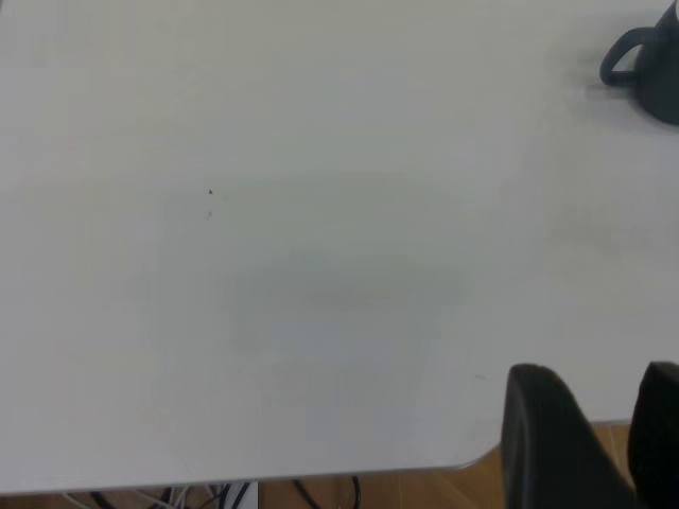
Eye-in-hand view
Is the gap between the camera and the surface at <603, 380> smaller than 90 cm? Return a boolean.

True

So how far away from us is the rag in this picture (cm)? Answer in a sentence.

I don't see any rag in this image.

